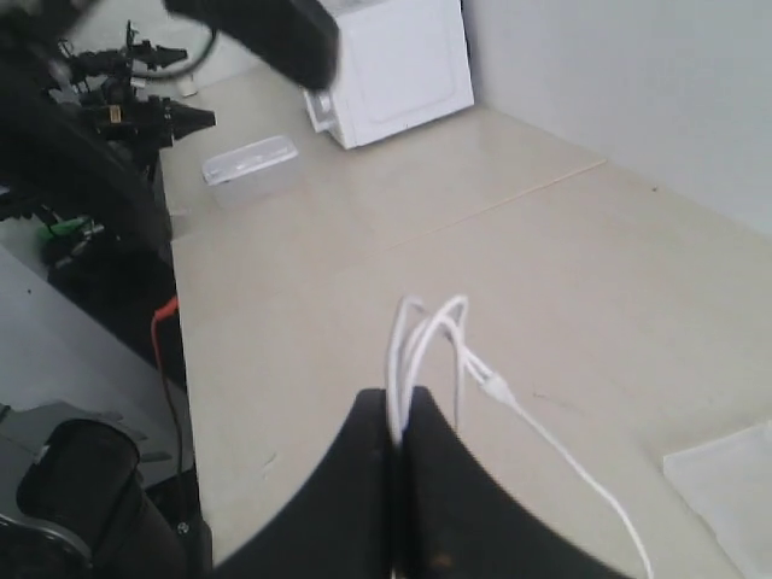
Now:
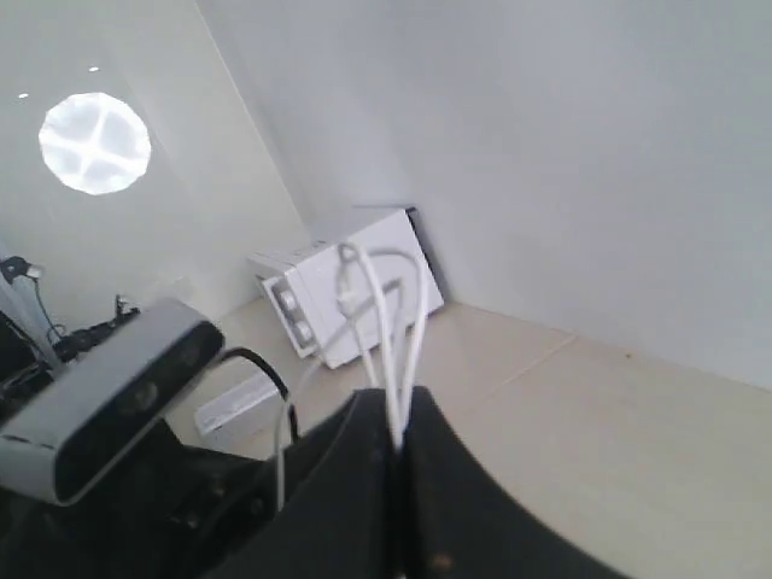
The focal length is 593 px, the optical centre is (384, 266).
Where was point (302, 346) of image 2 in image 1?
[319, 120]
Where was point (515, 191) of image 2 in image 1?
out of view
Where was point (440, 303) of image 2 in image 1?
[471, 102]
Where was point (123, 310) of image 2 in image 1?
[134, 40]
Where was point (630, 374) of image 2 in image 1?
[651, 206]
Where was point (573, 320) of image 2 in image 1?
[608, 143]
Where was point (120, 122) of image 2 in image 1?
out of view
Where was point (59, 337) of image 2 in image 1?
[68, 54]
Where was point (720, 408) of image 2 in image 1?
[733, 252]
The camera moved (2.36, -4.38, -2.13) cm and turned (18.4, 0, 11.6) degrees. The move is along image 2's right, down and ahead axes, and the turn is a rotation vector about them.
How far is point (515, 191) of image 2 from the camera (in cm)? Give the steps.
Match in image 1: out of view, so can't triangulate
Depth by eye ≈ 95.7 cm
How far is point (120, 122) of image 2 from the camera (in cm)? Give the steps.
Match in image 1: out of view, so can't triangulate
Depth by eye ≈ 197.6 cm
